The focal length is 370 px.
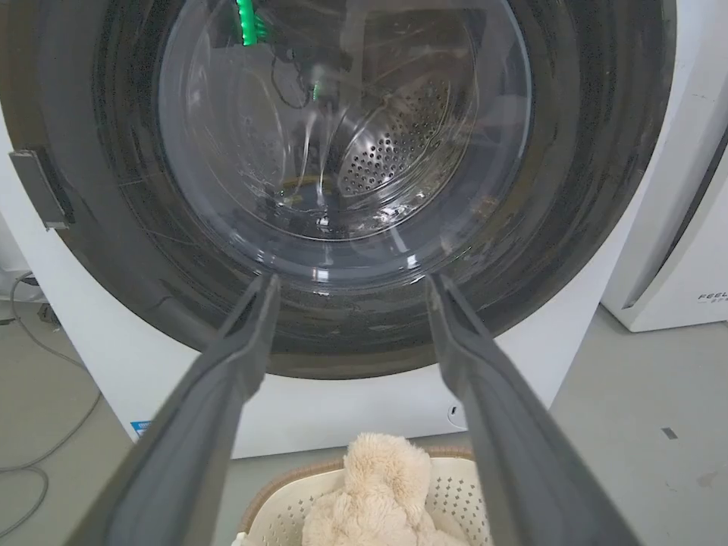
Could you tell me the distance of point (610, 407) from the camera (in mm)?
644

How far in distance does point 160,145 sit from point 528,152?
1.035ft

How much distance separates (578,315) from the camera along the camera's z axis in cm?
45.8

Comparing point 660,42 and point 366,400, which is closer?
point 660,42

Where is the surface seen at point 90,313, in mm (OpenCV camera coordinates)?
(-281, 42, 368)

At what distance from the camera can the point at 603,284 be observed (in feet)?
1.417

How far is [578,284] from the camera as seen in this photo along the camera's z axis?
1.398ft

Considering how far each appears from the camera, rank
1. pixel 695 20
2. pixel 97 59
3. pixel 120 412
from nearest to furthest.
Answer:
1. pixel 97 59
2. pixel 695 20
3. pixel 120 412

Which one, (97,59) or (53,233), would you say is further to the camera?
(53,233)

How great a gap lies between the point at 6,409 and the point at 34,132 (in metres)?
0.698

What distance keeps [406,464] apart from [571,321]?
26.7 cm

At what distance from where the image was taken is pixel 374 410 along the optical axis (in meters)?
0.517

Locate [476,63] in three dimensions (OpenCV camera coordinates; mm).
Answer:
(93, -174, 299)

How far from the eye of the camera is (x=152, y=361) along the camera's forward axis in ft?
1.359

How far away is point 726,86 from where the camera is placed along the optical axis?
1.690 ft

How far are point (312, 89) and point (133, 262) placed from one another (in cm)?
21.3

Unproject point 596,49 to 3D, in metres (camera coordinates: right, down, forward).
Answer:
(0.169, -0.163, 0.258)

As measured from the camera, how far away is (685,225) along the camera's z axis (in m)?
0.637

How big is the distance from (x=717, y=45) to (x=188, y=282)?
79.0 centimetres

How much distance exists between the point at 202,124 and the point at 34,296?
859 mm

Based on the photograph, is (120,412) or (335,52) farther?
(120,412)

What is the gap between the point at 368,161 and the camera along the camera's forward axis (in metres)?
0.356

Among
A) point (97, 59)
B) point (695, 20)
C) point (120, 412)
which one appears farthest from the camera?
point (120, 412)
